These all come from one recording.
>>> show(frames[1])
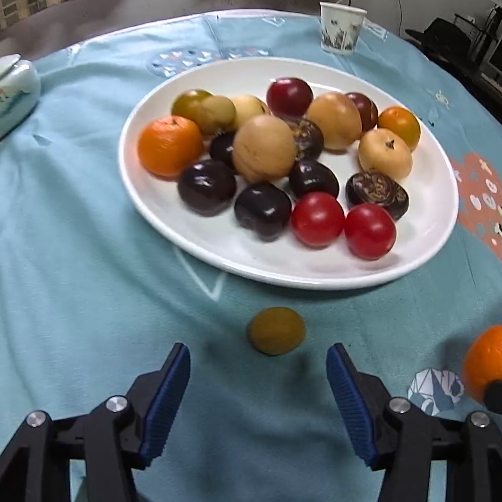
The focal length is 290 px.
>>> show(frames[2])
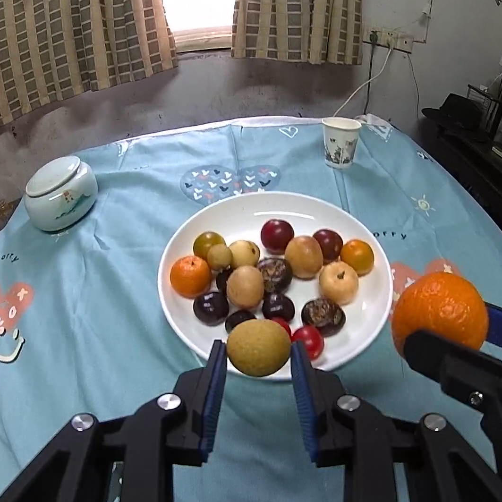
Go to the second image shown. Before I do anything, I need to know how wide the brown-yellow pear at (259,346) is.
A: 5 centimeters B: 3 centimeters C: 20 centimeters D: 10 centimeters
B
